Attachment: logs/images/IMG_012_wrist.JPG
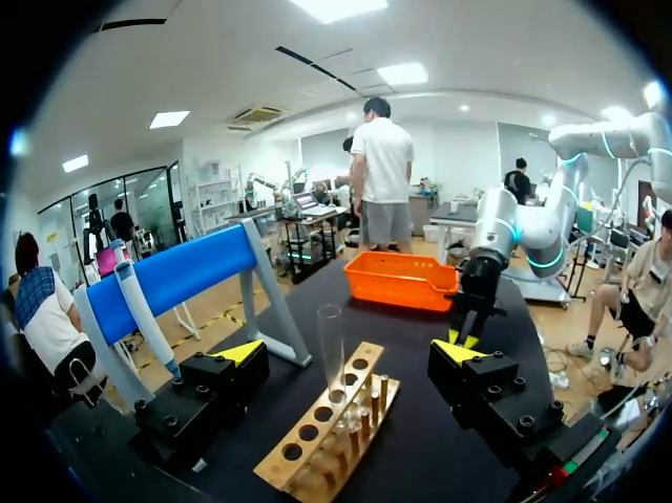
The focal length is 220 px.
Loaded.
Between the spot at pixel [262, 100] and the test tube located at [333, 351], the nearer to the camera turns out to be the test tube located at [333, 351].
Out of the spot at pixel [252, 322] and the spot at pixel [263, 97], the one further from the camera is the spot at pixel [263, 97].
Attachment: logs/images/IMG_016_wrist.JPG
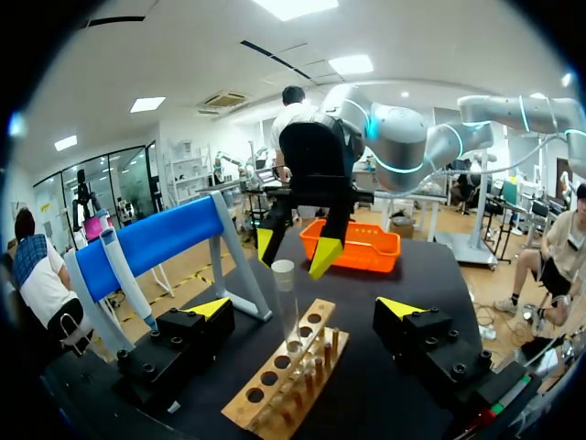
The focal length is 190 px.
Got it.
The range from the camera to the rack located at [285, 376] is 0.6ft.
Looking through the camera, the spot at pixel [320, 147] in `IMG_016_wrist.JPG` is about 0.6ft away.
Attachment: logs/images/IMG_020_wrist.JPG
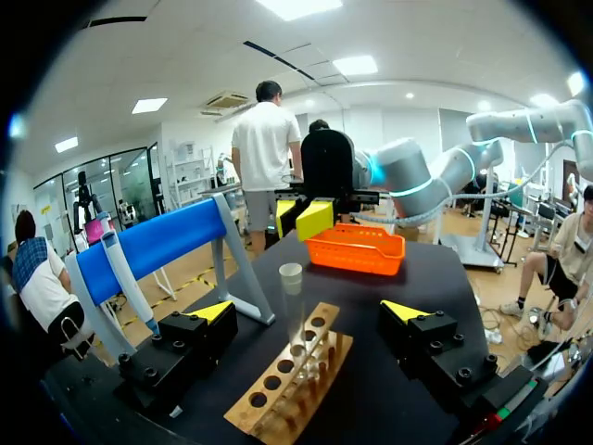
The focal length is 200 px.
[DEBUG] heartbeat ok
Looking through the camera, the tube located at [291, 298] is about 0.6ft away.
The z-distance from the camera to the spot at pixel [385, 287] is 1.5ft.
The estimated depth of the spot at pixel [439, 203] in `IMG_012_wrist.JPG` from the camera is 14.6ft.
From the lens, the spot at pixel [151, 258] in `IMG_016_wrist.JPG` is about 0.7ft away.
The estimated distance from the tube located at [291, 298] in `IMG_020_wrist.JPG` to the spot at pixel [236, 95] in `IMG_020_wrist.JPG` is 13.7ft.
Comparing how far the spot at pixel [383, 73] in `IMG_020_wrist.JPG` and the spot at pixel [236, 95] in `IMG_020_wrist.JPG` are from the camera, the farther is the spot at pixel [236, 95] in `IMG_020_wrist.JPG`.
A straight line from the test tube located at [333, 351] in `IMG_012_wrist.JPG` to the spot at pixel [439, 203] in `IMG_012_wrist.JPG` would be 16.1ft long.
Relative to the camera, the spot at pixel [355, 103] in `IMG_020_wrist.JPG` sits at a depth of 13.4ft.
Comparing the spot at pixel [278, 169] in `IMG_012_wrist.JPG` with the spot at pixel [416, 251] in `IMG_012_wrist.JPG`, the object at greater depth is the spot at pixel [278, 169] in `IMG_012_wrist.JPG`.
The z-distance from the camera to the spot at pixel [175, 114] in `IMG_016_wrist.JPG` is 10.4ft.
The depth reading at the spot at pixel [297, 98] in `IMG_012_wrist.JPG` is 9.6ft.
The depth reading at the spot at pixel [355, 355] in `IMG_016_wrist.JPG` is 0.9ft.
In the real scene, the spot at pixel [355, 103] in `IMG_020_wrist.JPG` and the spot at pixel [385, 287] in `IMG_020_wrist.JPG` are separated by 16.6ft, point to point.
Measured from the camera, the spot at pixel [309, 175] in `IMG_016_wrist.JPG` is 0.7ft away.
